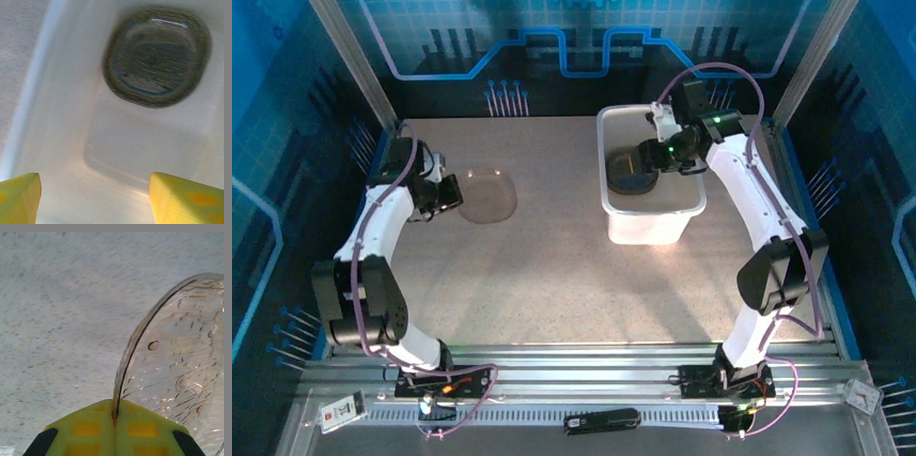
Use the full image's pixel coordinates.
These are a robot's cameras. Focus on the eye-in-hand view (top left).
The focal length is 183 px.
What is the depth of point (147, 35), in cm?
28.6
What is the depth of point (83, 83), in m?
0.27
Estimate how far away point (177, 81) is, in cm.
27.9
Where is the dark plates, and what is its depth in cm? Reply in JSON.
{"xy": [157, 56], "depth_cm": 28.6}
